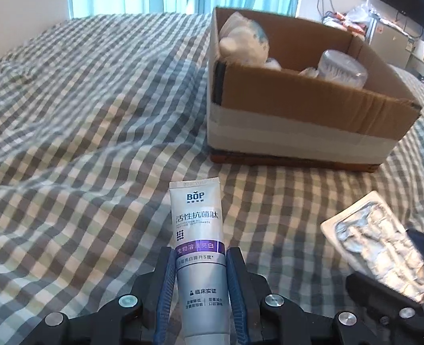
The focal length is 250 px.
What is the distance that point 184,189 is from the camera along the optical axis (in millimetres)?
142

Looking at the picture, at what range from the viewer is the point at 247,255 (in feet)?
0.590

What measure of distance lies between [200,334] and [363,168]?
0.261 meters

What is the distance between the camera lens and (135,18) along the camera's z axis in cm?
53.7

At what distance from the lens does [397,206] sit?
22.5 cm

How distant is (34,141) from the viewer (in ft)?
0.699

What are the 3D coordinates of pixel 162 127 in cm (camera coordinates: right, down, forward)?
(-5.0, -4.6, 24.5)

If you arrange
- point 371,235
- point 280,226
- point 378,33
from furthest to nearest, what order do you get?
point 378,33
point 280,226
point 371,235

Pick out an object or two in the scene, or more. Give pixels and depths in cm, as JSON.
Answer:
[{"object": "toothpaste tube", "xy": [200, 262], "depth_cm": 11.4}]

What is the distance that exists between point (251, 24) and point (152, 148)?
154 mm

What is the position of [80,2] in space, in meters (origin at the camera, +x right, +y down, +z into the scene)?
(-0.488, -0.673, 0.684)

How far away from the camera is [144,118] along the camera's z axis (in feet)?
0.855

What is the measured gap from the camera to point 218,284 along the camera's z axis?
0.109 meters

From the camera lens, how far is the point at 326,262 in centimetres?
17.4

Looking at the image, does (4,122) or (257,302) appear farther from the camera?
(4,122)

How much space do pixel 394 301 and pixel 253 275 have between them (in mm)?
79

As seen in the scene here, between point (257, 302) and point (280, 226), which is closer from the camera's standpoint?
point (257, 302)

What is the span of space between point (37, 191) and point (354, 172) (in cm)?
32.5
